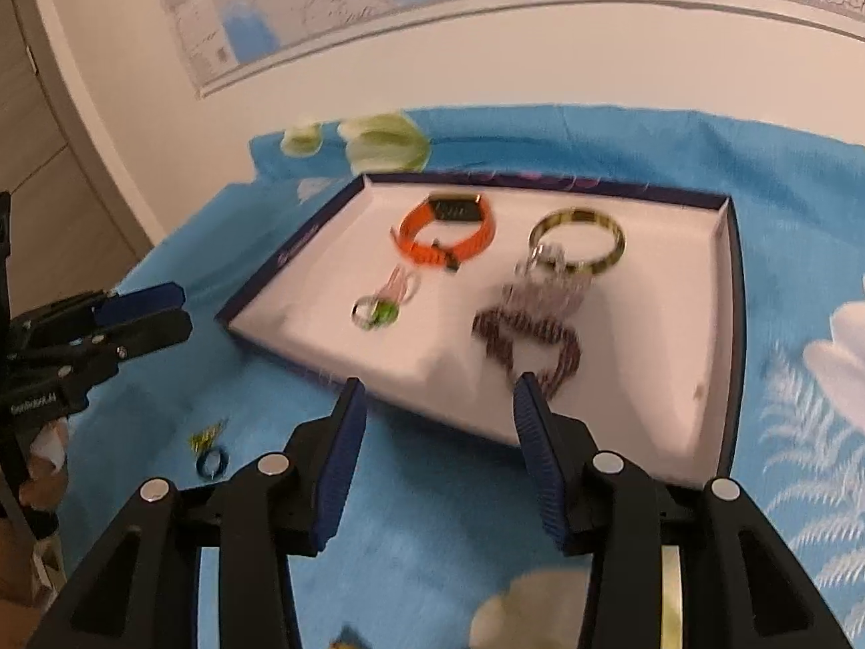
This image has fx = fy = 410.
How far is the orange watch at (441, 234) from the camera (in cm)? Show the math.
Physical span ≈ 6.7 cm
Edges: (410, 260), (486, 200)
Span in pixels = √((486 − 410)² + (260 − 200)²) = 97 px
Distance = focal length × physical span / span in pixels = 410 × 6.7 / 97 = 28.3 cm
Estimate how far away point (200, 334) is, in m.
0.29
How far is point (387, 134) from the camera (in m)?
0.42
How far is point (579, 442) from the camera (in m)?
0.09
